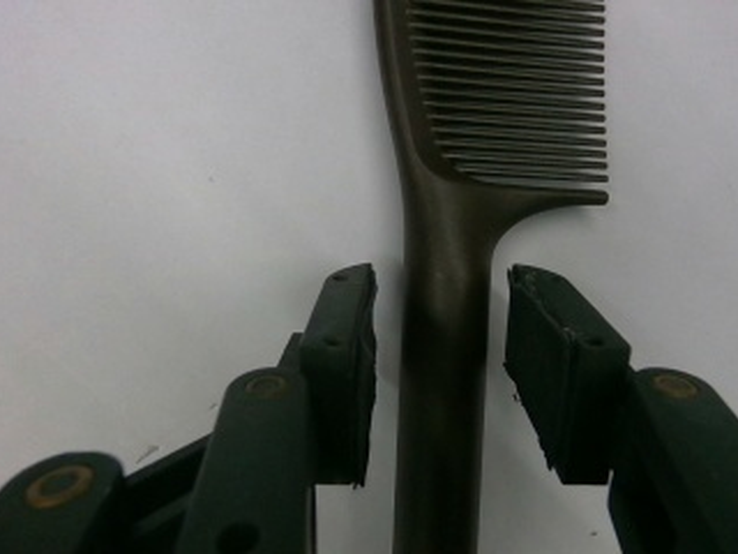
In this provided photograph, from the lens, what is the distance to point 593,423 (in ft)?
0.228

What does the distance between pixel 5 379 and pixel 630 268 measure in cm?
14.7

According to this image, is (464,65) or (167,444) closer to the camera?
(464,65)

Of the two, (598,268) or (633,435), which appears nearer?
(633,435)

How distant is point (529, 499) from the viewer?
12.2cm

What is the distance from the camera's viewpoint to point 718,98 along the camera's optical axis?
112 millimetres

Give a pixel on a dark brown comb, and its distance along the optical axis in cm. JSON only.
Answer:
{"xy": [506, 105], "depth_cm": 8.9}

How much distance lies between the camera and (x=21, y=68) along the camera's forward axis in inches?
4.41

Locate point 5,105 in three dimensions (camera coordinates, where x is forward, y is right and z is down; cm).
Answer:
(11.3, -7.8, -3.7)

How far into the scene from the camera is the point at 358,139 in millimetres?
113

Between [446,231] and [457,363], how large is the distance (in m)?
0.023

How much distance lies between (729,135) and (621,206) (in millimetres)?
31

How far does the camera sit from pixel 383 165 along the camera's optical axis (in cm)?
11.4

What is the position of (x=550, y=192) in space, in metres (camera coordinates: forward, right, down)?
(0.089, 0.033, -0.015)

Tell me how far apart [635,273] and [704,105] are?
4.3cm

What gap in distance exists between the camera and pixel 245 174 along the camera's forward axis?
11.4cm

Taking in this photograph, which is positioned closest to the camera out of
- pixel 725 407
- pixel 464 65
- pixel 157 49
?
pixel 725 407

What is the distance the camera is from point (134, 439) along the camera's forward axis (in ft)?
0.394
